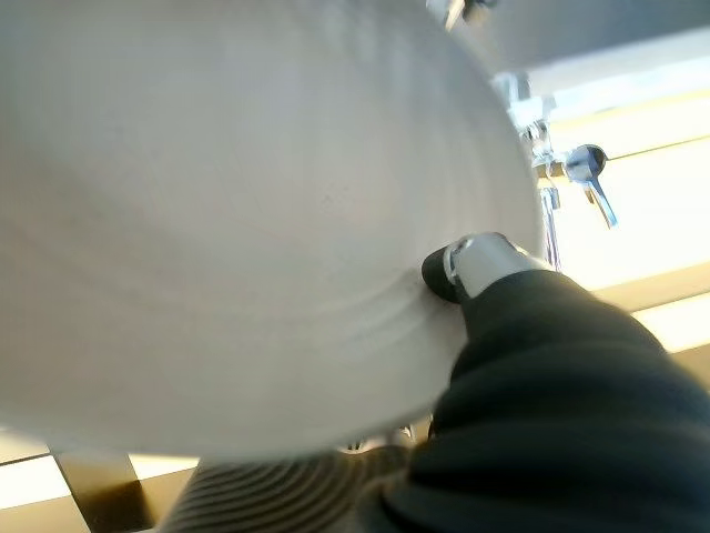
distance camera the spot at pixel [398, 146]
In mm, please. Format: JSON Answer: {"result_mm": 135}
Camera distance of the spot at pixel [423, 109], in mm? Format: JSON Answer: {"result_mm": 137}
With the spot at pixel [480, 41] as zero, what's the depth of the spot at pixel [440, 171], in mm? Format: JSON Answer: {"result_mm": -187}
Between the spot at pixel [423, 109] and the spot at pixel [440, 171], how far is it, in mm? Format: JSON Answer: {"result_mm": 27}
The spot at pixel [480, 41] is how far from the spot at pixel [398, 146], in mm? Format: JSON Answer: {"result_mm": 269}
